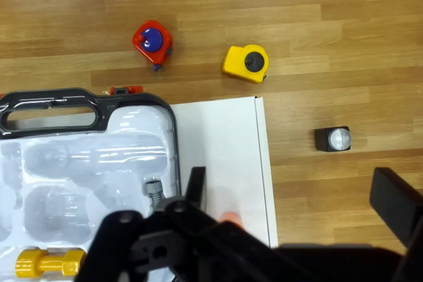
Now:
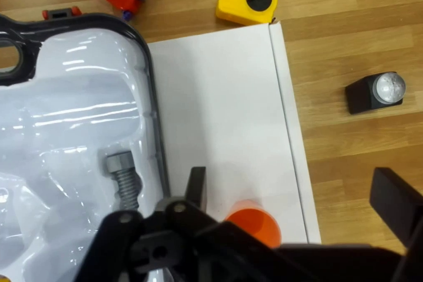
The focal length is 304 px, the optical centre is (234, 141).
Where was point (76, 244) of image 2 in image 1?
hidden
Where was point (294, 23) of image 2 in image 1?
[281, 78]
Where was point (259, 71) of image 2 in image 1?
[246, 127]
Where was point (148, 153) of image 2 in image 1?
[171, 183]
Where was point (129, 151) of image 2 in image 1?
[159, 181]
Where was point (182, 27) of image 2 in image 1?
[197, 76]
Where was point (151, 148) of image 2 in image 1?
[173, 179]
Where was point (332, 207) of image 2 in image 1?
[297, 217]
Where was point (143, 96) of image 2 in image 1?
[170, 148]
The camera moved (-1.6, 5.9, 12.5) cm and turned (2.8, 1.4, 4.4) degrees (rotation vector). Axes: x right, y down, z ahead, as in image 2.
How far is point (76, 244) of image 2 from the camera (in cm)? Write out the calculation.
In image 1: hidden, so can't triangulate
Estimated depth: about 23.1 cm
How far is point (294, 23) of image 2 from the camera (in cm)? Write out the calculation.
In image 1: (281, 78)
Lens distortion: small
With the camera's turn undone = (281, 78) rotated by (-2.8, -1.4, -4.4) degrees = (269, 90)
Shift in y = 90 - 23 = 67 px
Pixels from centre = 90 - 141 = -51 px
Depth = (focal length * move down - pixels from centre * move ahead) / shift = (304 * 5.9 - (-51) * 12.5) / 67 = (1793.6 - (-637.5)) / 67 = 2431.1 / 67 = 36.3 cm
